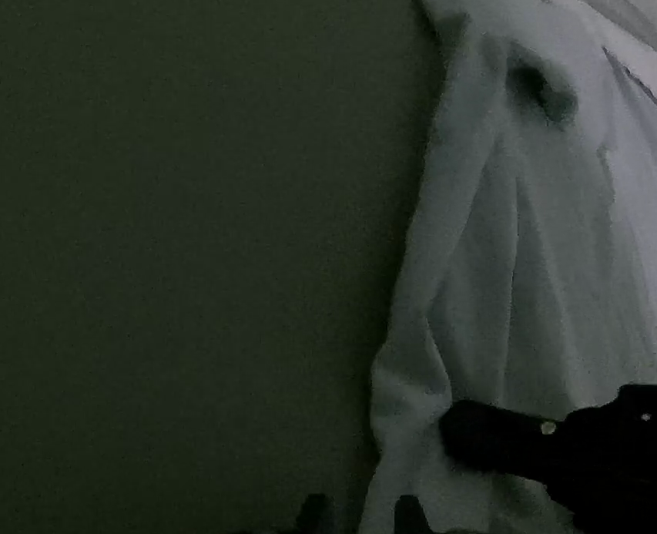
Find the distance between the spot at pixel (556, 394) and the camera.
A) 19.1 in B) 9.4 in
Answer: B
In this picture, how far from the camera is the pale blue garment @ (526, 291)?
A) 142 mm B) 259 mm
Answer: B
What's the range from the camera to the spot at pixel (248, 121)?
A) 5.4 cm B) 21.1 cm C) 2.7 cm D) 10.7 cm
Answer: B
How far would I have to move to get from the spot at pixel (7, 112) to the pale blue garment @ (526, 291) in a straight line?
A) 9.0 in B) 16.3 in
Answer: A
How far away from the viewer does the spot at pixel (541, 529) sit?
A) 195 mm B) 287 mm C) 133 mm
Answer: A
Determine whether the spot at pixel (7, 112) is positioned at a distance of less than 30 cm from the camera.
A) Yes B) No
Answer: A
